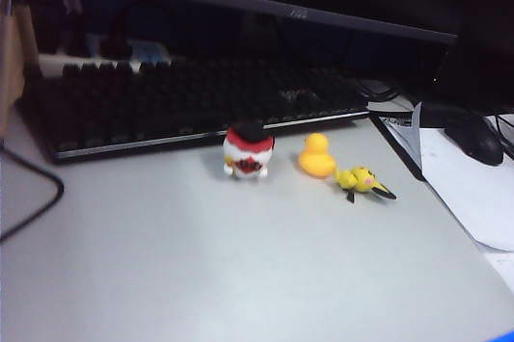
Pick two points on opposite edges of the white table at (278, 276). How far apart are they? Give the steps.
Real size ≈ 43.9 cm
Endpoints: (8, 317), (475, 248)
Size in the image = √((475 − 8)² + (317 − 248)²) = 472 px
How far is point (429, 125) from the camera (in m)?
0.758
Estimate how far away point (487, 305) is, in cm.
42.8
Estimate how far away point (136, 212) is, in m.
0.399
